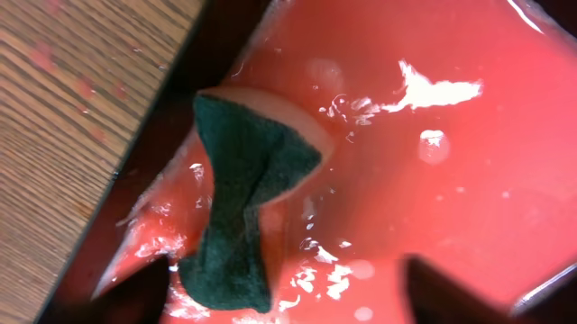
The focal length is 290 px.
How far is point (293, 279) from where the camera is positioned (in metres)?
0.149

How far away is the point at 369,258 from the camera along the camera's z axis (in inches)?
5.55

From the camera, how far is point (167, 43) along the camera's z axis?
12.0 centimetres

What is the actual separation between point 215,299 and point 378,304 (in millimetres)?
83

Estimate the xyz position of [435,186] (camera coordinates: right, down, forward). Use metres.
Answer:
(0.062, 0.010, 0.125)

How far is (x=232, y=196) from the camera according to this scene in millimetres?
111

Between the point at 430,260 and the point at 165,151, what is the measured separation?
0.423 feet

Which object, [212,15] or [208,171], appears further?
[208,171]

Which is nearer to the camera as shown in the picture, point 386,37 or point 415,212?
point 386,37

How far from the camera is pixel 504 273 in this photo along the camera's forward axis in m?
0.136

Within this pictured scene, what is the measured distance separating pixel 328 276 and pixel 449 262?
0.189 ft

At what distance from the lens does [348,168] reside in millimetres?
126

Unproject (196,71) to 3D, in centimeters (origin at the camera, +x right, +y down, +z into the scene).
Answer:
(-3.6, -3.5, 11.2)

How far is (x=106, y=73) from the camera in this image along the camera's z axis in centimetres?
12.7

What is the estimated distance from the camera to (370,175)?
12.7cm

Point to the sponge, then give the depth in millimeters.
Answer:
(245,194), 110 millimeters

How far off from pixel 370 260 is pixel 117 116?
0.447 ft

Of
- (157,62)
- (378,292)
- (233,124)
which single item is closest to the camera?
(233,124)
